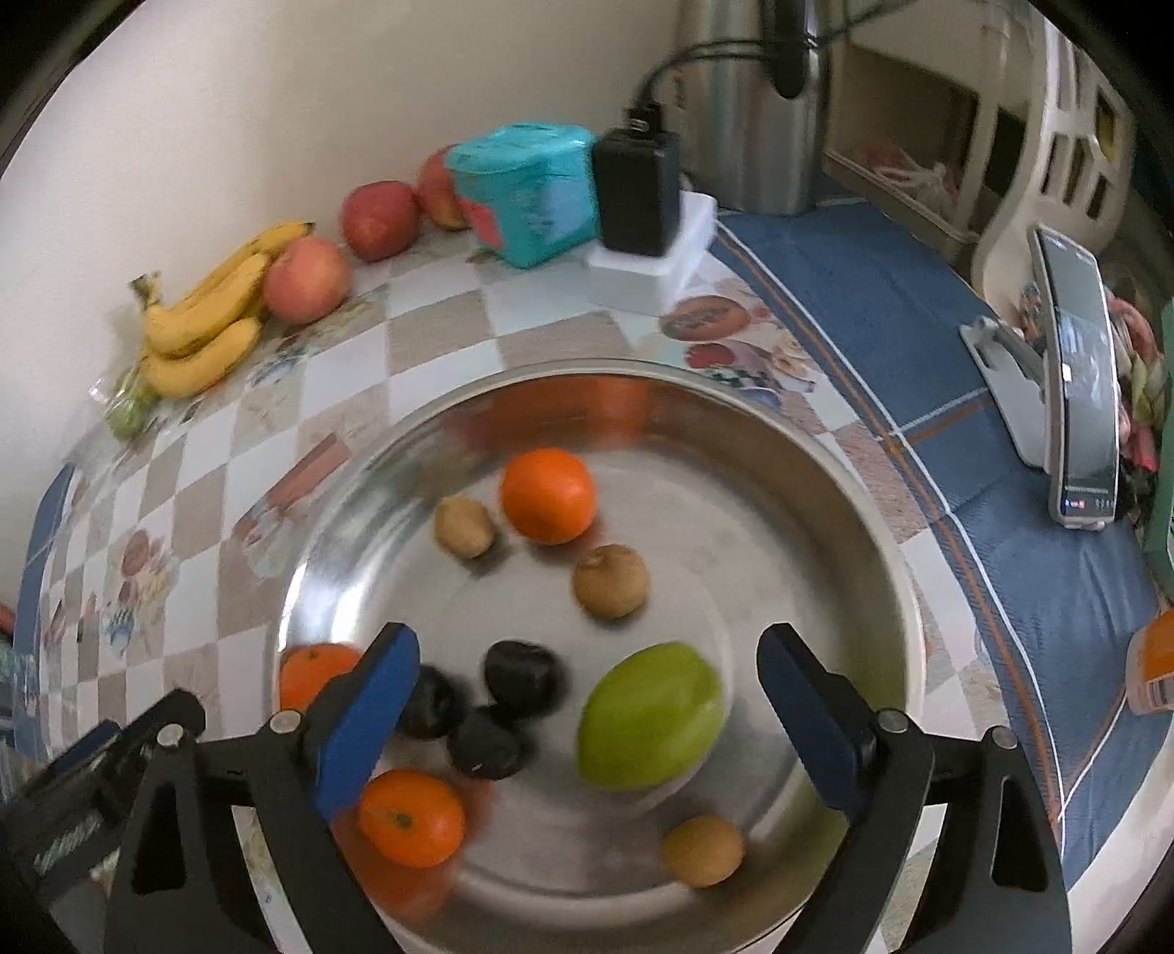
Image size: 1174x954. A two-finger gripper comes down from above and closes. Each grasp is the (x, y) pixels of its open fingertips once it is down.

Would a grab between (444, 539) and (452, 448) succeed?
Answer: No

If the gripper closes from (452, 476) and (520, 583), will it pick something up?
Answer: No

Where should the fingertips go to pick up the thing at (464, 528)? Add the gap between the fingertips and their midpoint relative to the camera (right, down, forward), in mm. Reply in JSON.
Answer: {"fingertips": [[463, 589], [468, 489]], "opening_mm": 45, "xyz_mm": [-49, 13, 180]}

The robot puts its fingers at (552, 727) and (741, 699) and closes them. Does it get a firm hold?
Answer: Yes

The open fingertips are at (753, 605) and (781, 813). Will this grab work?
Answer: No

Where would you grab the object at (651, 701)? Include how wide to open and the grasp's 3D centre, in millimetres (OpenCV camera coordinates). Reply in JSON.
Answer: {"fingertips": [[547, 770], [737, 666]], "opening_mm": 74, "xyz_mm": [20, 72, 136]}

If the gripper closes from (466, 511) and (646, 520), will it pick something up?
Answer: Yes

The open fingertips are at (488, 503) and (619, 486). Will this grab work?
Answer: Yes

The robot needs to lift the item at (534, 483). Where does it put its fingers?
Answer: [[486, 542], [619, 483]]

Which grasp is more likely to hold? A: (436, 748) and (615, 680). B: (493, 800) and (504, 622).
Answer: B

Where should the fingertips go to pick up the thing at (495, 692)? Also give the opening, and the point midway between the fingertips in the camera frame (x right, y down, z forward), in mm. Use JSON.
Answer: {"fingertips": [[503, 616], [516, 807]], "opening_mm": 72, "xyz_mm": [-27, 74, 146]}

